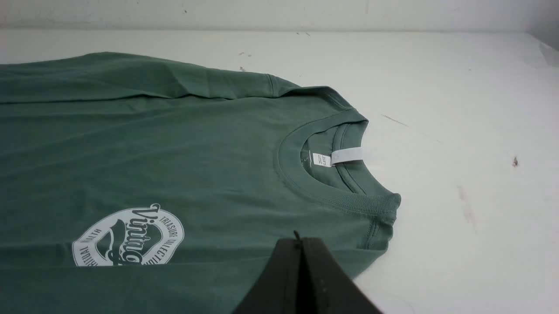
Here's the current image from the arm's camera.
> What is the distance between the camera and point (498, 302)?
About 28 centimetres.
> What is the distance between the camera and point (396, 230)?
About 34 centimetres.
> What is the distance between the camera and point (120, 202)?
About 35 centimetres.
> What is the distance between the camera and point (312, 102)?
About 51 centimetres.
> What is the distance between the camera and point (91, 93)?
About 52 centimetres.
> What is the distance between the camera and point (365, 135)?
About 46 centimetres.
